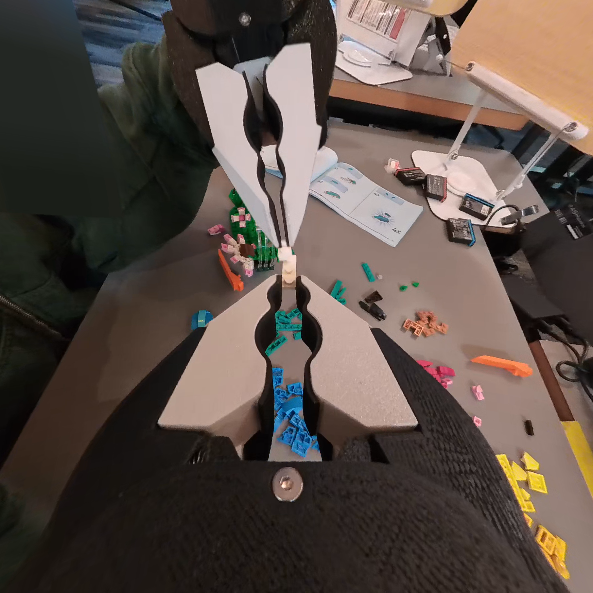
Query: Let me check the distance from the surface at (x=425, y=143) to the surface at (x=313, y=146). I need it in centimetres.
Result: 64.1
Query: Is the distance from the camera to the surface at (x=313, y=146) greater than the distance to the surface at (x=425, y=143)?
Result: no
Query: the camera and the surface at (x=340, y=338) less than 6 centimetres apart?
Result: no
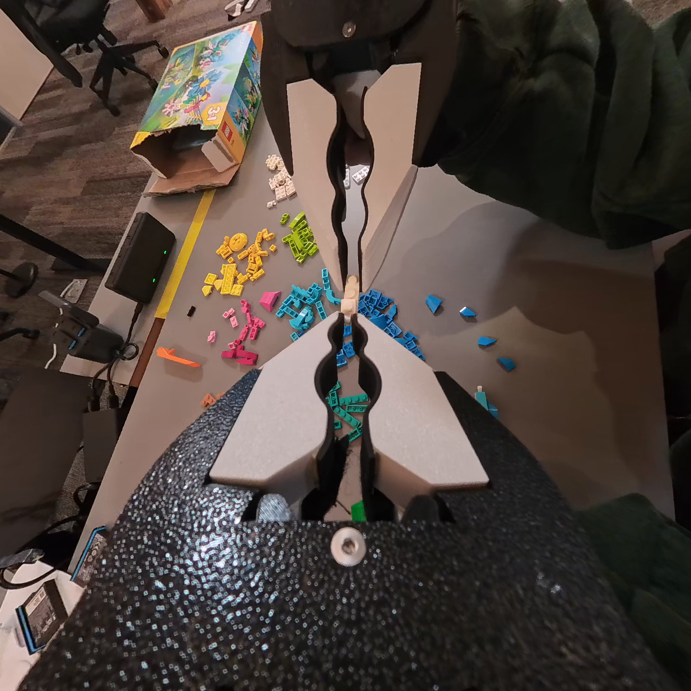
Query: Let me check the distance from the surface at (x=686, y=532) to the surface at (x=366, y=426). I need it in centimetres.
Result: 22.5
Query: Is the distance from the camera to the surface at (x=48, y=583) greater than the distance to the surface at (x=366, y=426)?
Result: yes
Query: the camera and the surface at (x=91, y=633) less than 1.9 centimetres apart?
Result: no
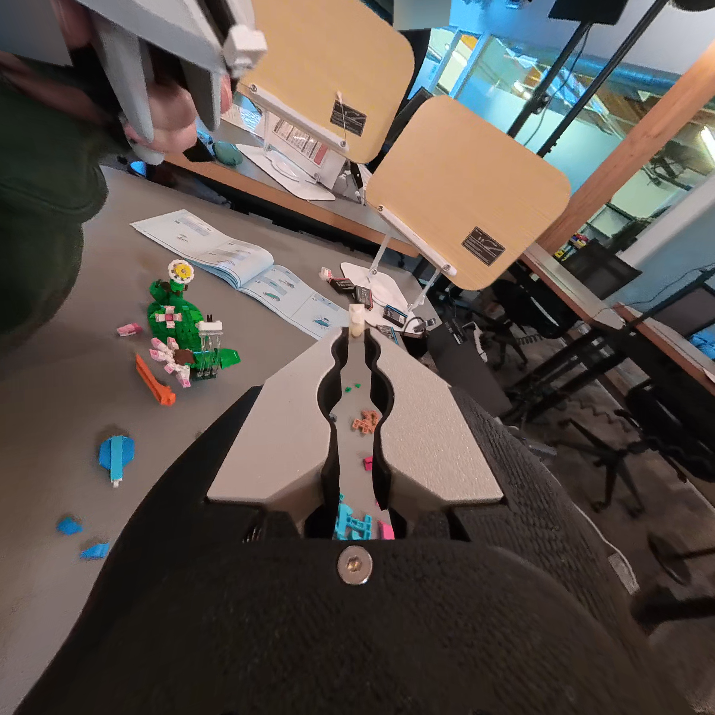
Query: Let me check the distance from the surface at (x=325, y=139) to the surface at (x=556, y=488). I need it in centimetres.
Result: 74.1
Query: Is the distance from the camera to the surface at (x=556, y=488) greater than the distance to the surface at (x=214, y=121)?
Result: no
Query: the camera and the surface at (x=245, y=203) less than 40 centimetres apart?
Result: no
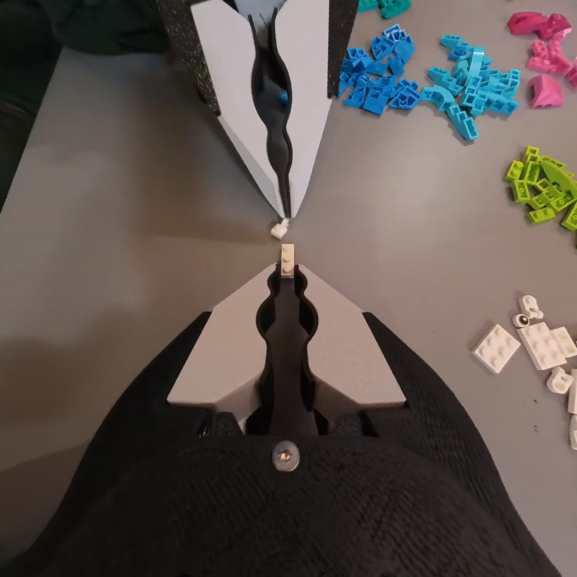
Query: Let me check the distance from the surface at (x=198, y=273) to the surface at (x=61, y=256). I need it in centimetres.
Result: 9.0
Query: Is the distance from the camera to the surface at (x=100, y=345) greater than the distance to the surface at (x=185, y=398)?
Result: yes
Query: the camera and the surface at (x=61, y=256) less than 12 centimetres apart?
Result: no
